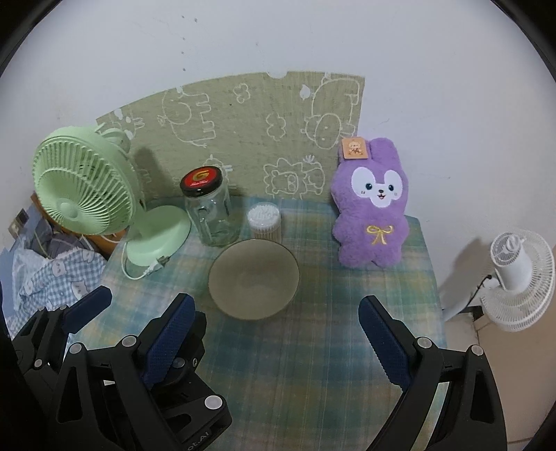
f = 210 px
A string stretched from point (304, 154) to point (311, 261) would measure 19.7 centimeters.
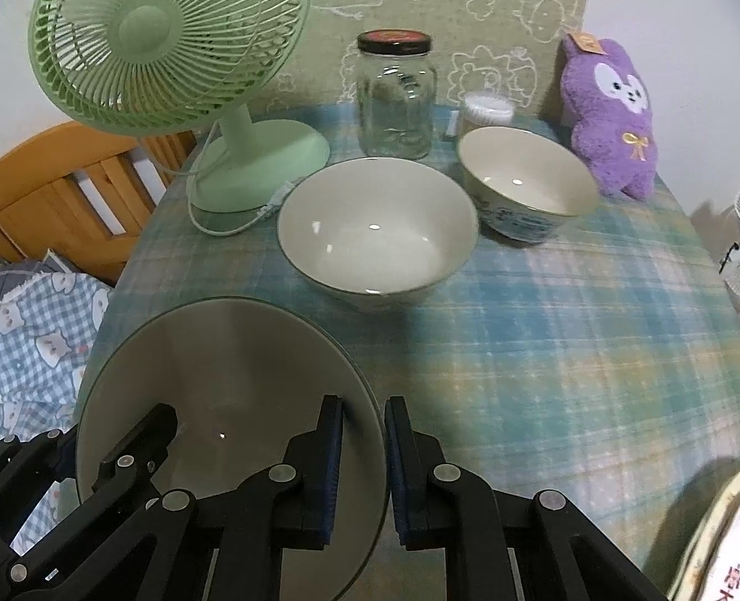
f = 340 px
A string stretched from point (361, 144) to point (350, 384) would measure 32.0 centimeters.
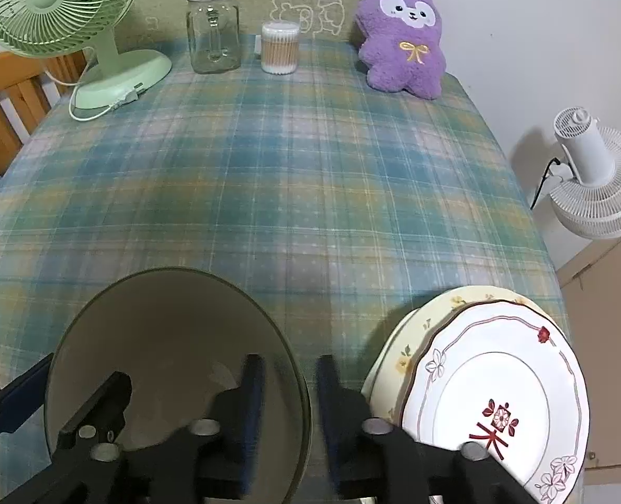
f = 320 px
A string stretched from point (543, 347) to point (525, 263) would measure 12.5 centimeters.
